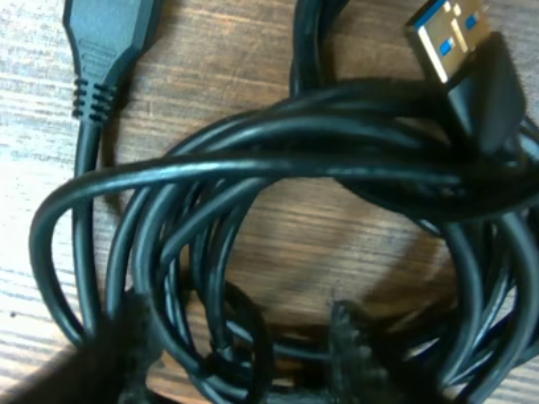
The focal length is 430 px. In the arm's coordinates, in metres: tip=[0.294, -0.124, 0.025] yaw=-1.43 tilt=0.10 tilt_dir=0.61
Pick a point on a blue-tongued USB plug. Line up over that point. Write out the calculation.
Blue-tongued USB plug: at (460, 46)
Where the gripper would land: (249, 236)
Error right in the image ≈ 0.039 m
Error up in the image ≈ 0.059 m
Image right, in the arm's axes = (cos(yaw), sin(yaw)) = (cos(-1.43), sin(-1.43)) = (0.140, -0.990)
Image up, in the arm's axes = (-sin(yaw), cos(yaw)) = (0.990, 0.140)
Move = error right × image right + error up × image up = 0.039 × (0.140, -0.990) + 0.059 × (0.990, 0.140) = (0.064, -0.030) m
New position = tip + move = (0.294, -0.124) + (0.064, -0.030) = (0.358, -0.154) m
Length of the move = √(0.064² + (-0.030)²) = 0.071 m
Lined up before moving (within 0.02 m)? 0.071 ≥ 0.02, so no
